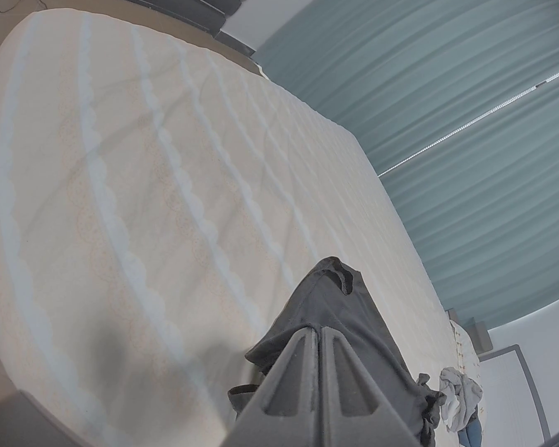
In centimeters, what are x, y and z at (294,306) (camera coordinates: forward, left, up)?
(23.4, -1.5, -9.5)

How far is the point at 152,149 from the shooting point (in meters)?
0.19

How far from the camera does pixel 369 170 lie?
3.598 feet

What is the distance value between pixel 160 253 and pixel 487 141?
179.9 cm

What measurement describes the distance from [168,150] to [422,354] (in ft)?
2.43

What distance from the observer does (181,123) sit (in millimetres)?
232

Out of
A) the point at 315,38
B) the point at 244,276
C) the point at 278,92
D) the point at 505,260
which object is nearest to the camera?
the point at 244,276

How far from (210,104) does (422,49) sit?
1.72 m

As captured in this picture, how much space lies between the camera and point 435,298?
3.309ft

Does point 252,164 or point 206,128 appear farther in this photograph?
point 252,164

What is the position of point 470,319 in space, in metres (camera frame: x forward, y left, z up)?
(1.295, -1.607, -0.856)

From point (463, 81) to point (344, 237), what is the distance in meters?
1.60

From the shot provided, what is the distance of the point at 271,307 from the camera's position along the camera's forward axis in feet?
0.71

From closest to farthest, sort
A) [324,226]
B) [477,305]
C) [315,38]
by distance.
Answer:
[324,226], [477,305], [315,38]

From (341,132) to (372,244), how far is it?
0.69m

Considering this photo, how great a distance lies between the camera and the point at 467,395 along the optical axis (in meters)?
0.42

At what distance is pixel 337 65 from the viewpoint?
1.43m

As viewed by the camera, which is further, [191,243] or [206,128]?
[206,128]

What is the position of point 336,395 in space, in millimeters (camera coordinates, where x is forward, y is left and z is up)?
(52, -15, -52)

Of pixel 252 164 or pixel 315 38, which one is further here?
pixel 315 38

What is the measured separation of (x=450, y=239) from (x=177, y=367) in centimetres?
176.7

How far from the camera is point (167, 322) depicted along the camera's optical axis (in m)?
0.14

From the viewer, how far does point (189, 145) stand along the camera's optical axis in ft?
0.75
